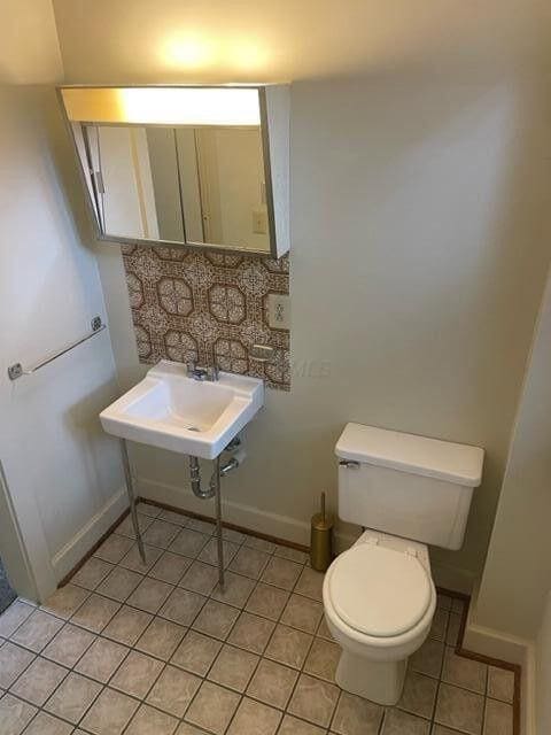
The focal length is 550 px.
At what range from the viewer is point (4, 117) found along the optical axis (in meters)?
1.75

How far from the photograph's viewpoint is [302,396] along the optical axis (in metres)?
2.17

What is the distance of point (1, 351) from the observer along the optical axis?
1.88 metres

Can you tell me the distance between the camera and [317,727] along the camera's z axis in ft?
5.99

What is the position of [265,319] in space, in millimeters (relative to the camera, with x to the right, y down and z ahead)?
(-36, -178, 2061)

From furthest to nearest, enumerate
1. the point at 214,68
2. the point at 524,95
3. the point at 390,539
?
the point at 390,539, the point at 214,68, the point at 524,95

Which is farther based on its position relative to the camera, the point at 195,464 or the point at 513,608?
the point at 195,464

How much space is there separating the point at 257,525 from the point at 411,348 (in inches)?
46.4

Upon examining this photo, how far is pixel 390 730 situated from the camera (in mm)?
1812

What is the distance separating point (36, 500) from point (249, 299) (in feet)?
3.74

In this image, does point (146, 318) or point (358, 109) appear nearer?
point (358, 109)

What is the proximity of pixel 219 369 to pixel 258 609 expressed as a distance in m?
0.98

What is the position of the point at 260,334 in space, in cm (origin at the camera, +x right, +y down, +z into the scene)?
(-6, -12, 210)

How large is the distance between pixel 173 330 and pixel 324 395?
0.66 meters

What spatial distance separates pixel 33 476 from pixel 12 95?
1.33 metres

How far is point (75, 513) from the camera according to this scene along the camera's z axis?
7.86ft

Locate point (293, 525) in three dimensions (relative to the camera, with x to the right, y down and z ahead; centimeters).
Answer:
(8, 71, 248)

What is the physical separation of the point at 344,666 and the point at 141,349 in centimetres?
144

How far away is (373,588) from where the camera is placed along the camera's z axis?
179 centimetres

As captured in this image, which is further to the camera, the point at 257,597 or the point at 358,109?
the point at 257,597

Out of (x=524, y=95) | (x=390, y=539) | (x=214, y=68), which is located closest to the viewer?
(x=524, y=95)

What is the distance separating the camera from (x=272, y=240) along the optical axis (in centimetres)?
179

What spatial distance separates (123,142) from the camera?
186cm
